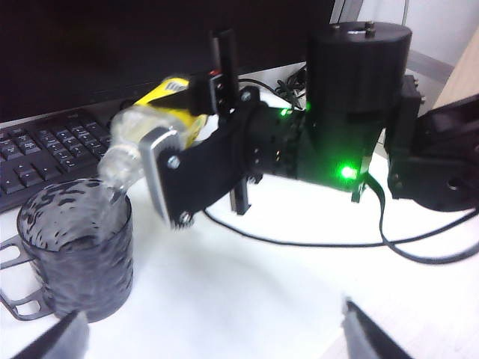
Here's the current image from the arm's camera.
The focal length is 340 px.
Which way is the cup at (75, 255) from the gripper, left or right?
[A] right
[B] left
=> B
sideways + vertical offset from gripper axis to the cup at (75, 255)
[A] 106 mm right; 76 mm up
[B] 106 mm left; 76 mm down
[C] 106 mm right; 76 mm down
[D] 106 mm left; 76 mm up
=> B
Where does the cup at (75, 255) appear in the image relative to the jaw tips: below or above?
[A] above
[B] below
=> A
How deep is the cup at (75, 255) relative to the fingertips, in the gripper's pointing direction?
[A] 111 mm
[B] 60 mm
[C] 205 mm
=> A
